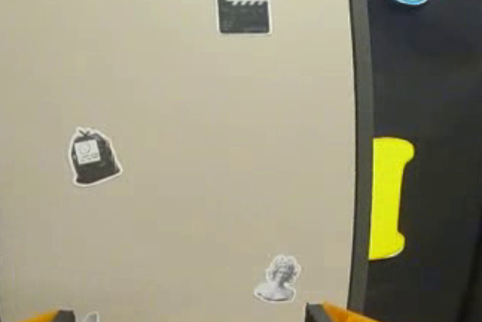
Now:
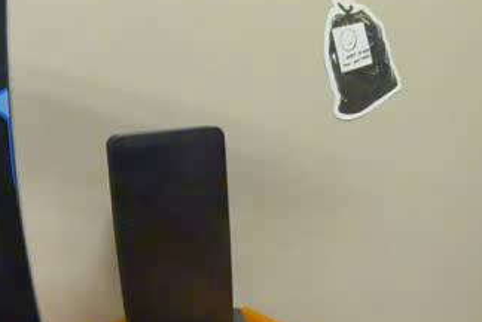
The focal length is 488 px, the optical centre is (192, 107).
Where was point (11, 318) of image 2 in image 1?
out of view
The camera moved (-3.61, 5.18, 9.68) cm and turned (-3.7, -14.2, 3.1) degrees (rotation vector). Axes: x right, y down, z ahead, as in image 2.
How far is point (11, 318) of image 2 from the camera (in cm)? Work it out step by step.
In image 1: out of view, so can't triangulate
Estimated depth ~ 74.9 cm
